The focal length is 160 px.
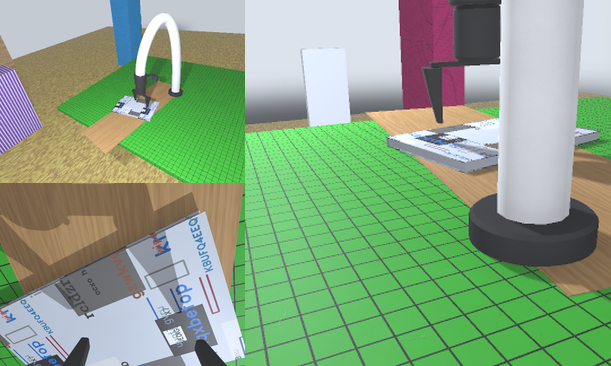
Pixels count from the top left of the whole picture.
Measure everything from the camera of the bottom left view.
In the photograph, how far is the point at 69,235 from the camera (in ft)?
0.47

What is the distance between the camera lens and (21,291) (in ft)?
0.57

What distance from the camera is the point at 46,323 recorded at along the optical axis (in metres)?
0.17

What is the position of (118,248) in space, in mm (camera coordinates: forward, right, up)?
(147, -4, 23)

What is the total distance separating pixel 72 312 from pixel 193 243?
0.421ft

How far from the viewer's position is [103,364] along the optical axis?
196 mm

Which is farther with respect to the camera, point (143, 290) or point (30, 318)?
point (30, 318)

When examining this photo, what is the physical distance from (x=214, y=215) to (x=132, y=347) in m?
0.15

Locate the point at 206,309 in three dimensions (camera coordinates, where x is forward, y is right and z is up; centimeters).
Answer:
(15.4, 7.9, -3.3)

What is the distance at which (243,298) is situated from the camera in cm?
16.1

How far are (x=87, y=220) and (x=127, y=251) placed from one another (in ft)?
0.14

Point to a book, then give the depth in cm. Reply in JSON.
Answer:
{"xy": [130, 308], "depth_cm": 15.8}

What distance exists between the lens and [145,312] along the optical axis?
16.0cm

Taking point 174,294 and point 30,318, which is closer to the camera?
point 174,294

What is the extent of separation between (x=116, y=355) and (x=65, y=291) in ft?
0.32

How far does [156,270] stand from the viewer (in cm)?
14.0

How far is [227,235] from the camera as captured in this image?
5.36 inches
